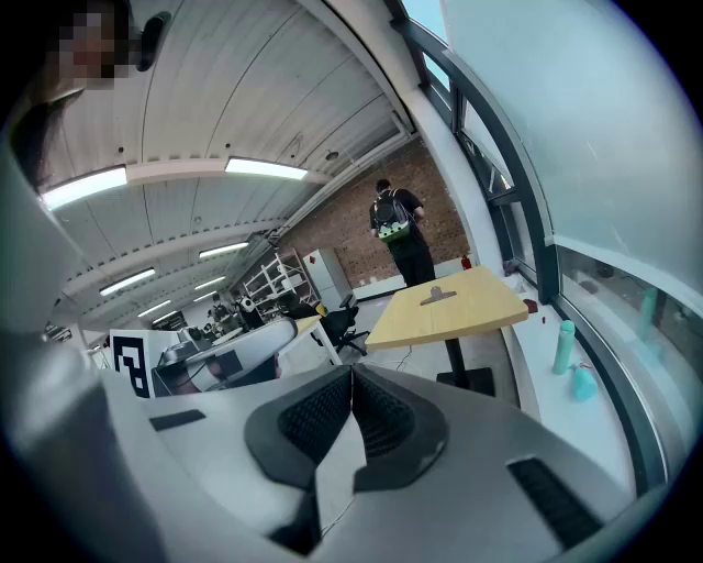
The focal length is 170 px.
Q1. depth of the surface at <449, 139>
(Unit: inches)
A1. approx. 47.4in

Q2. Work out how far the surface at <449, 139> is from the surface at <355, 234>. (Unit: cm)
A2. approx. 228.9cm

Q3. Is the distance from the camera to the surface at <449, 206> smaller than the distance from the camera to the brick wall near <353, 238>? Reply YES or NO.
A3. YES

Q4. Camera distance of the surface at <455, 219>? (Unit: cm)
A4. approx. 235.4cm

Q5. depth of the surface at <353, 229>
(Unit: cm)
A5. approx. 322.5cm

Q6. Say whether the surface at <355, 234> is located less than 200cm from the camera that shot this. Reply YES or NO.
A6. NO

